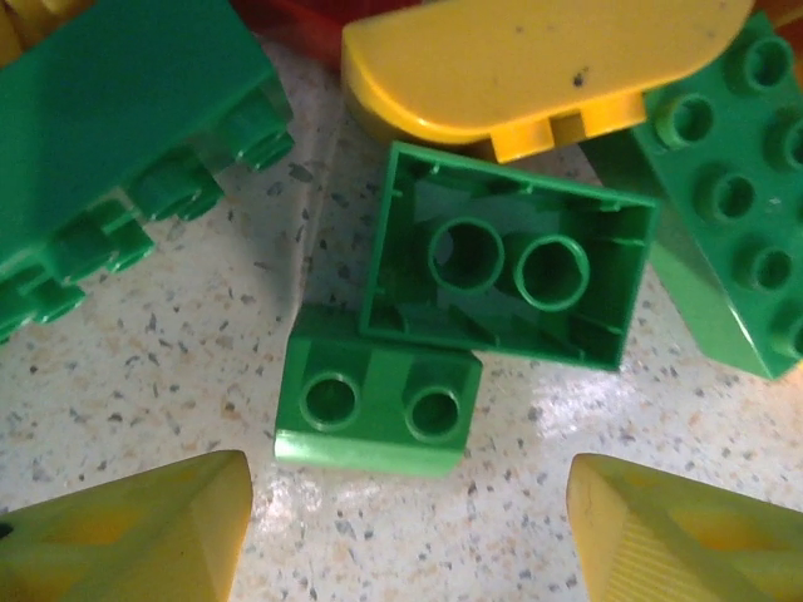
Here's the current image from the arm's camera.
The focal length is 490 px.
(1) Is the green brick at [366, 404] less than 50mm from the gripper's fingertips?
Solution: yes
